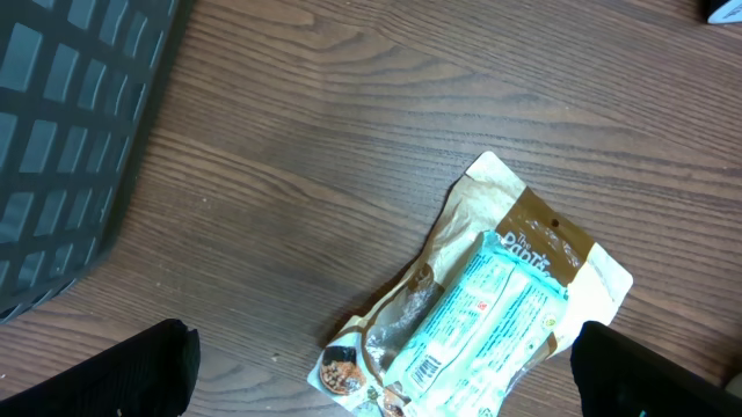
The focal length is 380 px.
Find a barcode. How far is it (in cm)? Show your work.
Location: (426, 371)
Endpoints: (417, 384), (434, 359)
Size in pixels = sqrt((434 - 417)^2 + (384 - 359)^2) = 30 px
Real size: about 2.2 cm
Depth = focal length * real size / size in pixels = 380 * 2.2 / 30 = 27.9 cm
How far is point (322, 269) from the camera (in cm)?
30.2
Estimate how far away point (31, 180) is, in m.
0.18
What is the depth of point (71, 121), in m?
0.19
